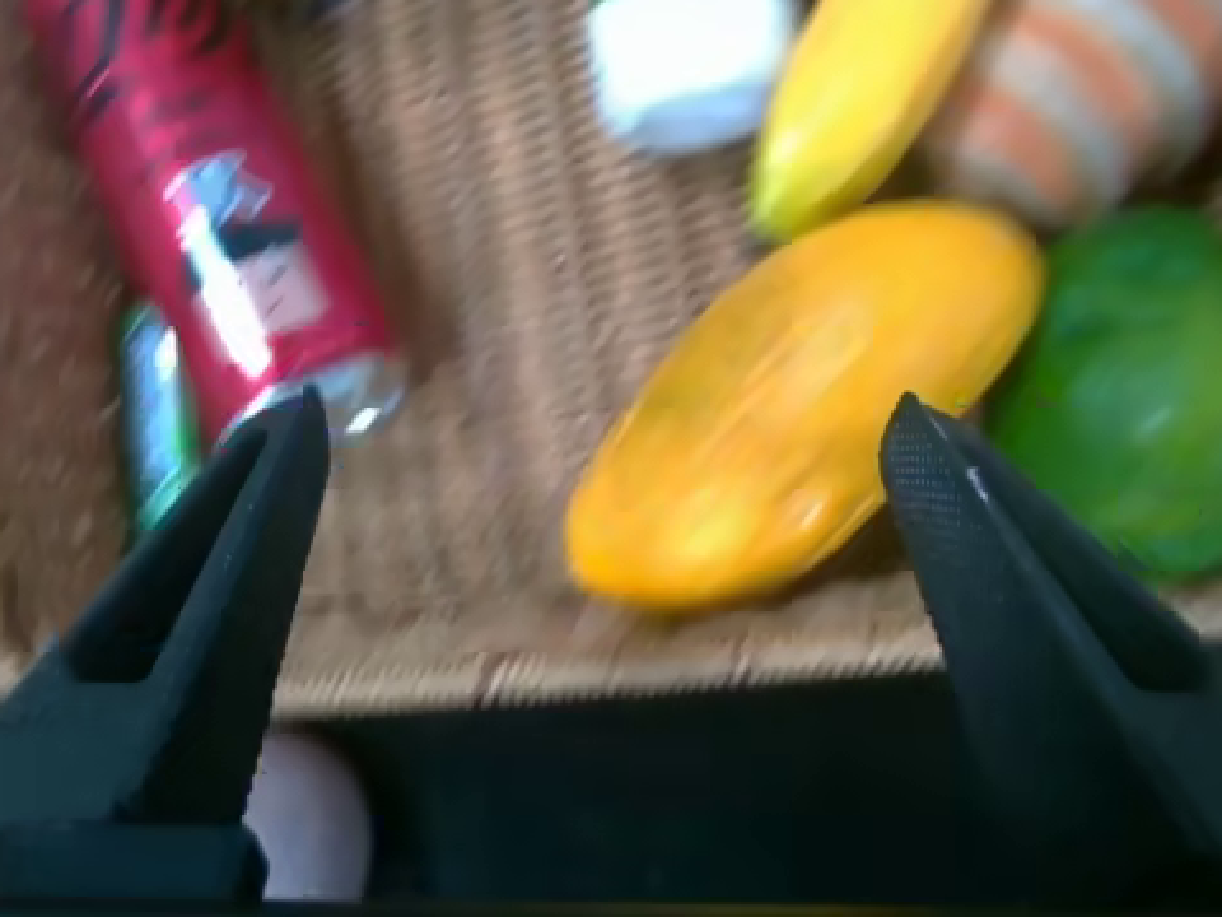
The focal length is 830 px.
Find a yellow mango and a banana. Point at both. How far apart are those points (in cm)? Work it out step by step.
Yellow mango: at (803, 396), depth ~ 16.3 cm
Banana: at (851, 103), depth ~ 17.4 cm
Offset in the image plane ~ 6.5 cm
Depth offset = 17.4 - 16.3 = 1.1 cm
Straight-line distance = sqrt(offset in the image plane**2 + depth offset**2) = sqrt(6.5**2 + 1.1**2) = 6.6 cm
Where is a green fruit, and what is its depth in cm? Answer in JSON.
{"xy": [1185, 383], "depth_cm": 15.4}
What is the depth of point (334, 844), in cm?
23.1
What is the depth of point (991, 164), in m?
0.19
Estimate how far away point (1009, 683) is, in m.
0.09
